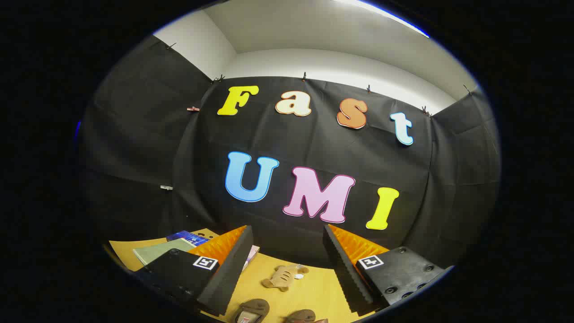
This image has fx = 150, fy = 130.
The camera sees the blue book located at (186,236) at a depth of 0.559 m.
The real-world distance between the point at (246,213) and the blue book located at (186,236) is approximately 0.407 m.
The 3D distance between the point at (273,166) and the point at (381,188) comes to 0.650 m.
Straight-line distance, the point at (406,184) to the point at (226,129): 1.275 m.
Measured from the camera, the point at (326,104) is 0.878 m away.
The picture puts the point at (381,188) at a depth of 0.723 m.
The depth of the point at (246,213) is 0.810 m.
From where the picture was taken, the point at (406,184) is about 0.695 m away.
